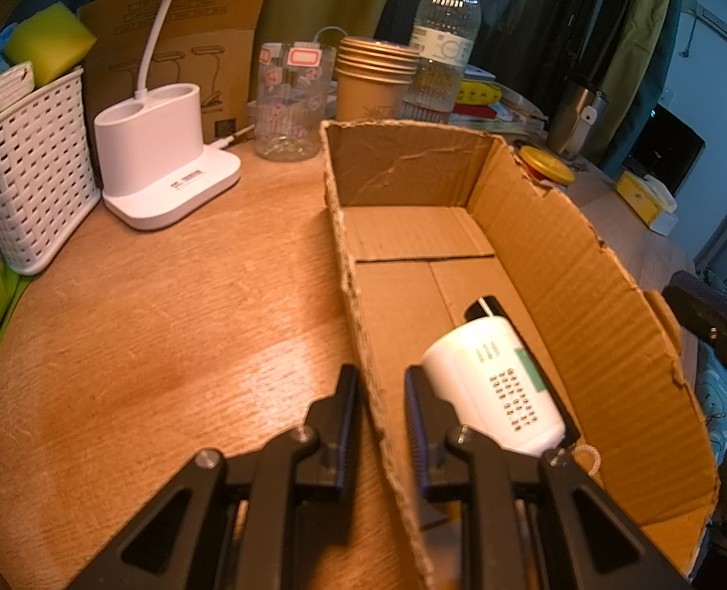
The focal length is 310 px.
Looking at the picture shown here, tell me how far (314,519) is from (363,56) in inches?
11.89

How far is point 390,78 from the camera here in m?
0.218

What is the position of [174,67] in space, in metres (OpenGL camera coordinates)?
(-0.161, 0.191, -0.172)

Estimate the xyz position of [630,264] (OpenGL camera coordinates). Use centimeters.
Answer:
(31.5, 3.8, -26.7)

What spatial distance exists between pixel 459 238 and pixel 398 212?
4.7 centimetres

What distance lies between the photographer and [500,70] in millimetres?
850

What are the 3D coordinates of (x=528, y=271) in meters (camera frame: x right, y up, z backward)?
(0.103, 0.015, -0.175)

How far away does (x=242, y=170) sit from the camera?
0.230m

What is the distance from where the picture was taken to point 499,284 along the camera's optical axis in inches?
7.39

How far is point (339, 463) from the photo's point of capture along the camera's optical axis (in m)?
0.071

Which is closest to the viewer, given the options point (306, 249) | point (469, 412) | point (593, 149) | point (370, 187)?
point (469, 412)

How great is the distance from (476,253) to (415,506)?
15.9 cm

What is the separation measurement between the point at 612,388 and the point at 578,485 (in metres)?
0.096

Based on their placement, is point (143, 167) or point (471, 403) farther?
point (143, 167)

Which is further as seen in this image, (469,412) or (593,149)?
(593,149)

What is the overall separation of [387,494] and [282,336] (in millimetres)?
86

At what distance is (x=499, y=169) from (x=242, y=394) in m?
0.207

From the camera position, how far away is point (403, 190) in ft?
0.692

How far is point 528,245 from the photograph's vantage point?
0.173 meters

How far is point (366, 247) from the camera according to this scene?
189 mm

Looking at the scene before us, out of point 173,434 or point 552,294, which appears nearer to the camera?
point 173,434

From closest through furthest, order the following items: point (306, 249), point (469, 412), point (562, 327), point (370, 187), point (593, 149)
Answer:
point (469, 412) → point (562, 327) → point (306, 249) → point (370, 187) → point (593, 149)

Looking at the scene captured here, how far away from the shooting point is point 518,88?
89.2 centimetres
